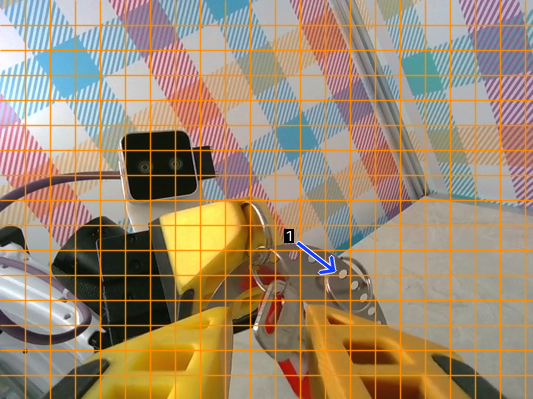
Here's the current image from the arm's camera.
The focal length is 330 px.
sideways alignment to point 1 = Right 25 millimetres.
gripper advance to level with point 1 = 32 millimetres.
